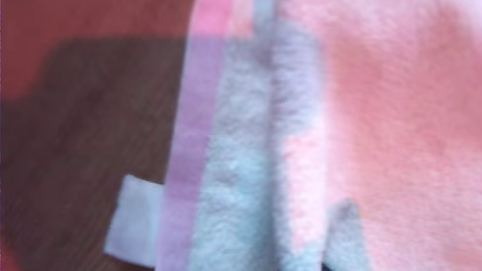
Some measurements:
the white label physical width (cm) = 1.6
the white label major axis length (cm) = 3.0
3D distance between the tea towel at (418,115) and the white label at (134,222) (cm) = 11.5
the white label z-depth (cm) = 14.9
